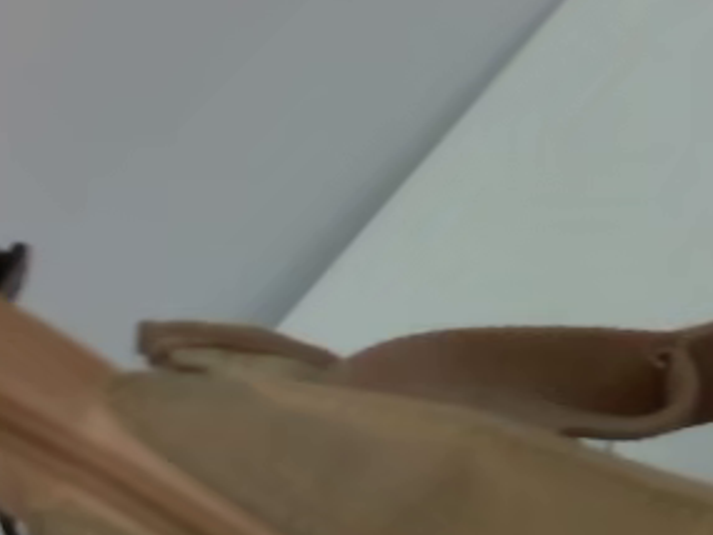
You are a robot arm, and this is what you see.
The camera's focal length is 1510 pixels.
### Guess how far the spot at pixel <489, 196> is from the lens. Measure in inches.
29.3 in.

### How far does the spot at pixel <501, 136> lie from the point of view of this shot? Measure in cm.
77.5 cm.

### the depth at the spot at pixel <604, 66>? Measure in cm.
74.7 cm.

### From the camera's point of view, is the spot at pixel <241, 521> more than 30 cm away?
No.

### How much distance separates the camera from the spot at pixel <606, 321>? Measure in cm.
61.6 cm.

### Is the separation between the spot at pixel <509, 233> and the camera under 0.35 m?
No.

